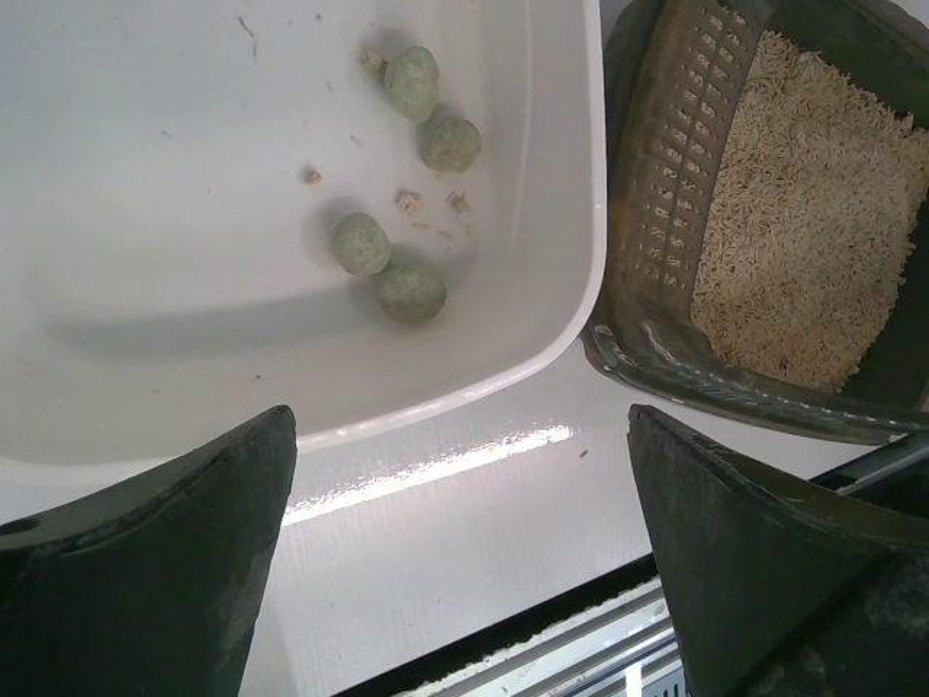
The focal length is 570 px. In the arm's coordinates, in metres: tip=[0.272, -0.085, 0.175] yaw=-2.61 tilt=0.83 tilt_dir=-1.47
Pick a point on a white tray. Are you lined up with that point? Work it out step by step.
White tray: at (179, 301)
Going straight down, the gripper lands at: (336, 348)
Error right in the image ≈ -0.071 m
Error up in the image ≈ 0.027 m
Image right, in the arm's axes = (cos(yaw), sin(yaw)) = (cos(-2.61), sin(-2.61)) = (-0.862, -0.507)
Image up, in the arm's axes = (-sin(yaw), cos(yaw)) = (0.507, -0.862)
Move = error right × image right + error up × image up = -0.071 × (-0.862, -0.507) + 0.027 × (0.507, -0.862) = (0.075, 0.013) m
New position = tip + move = (0.272, -0.085) + (0.075, 0.013) = (0.347, -0.072) m
Distance to move = √(0.075² + 0.013²) = 0.076 m
Lined up (within 0.02 m)? 0.076 ≥ 0.02, so no
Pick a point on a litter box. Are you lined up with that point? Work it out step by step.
Litter box: at (643, 341)
Going straight down, the gripper lands at: (336, 348)
Error right in the image ≈ 0.139 m
Error up in the image ≈ 0.003 m
Image right, in the arm's axes = (cos(yaw), sin(yaw)) = (cos(-2.61), sin(-2.61)) = (-0.862, -0.507)
Image up, in the arm's axes = (-sin(yaw), cos(yaw)) = (0.507, -0.862)
Move = error right × image right + error up × image up = 0.139 × (-0.862, -0.507) + 0.003 × (0.507, -0.862) = (-0.118, -0.073) m
New position = tip + move = (0.272, -0.085) + (-0.118, -0.073) = (0.154, -0.158) m
Distance to move = √((-0.118)² + (-0.073)²) = 0.139 m
Lined up (within 0.02 m)? 0.139 ≥ 0.02, so no
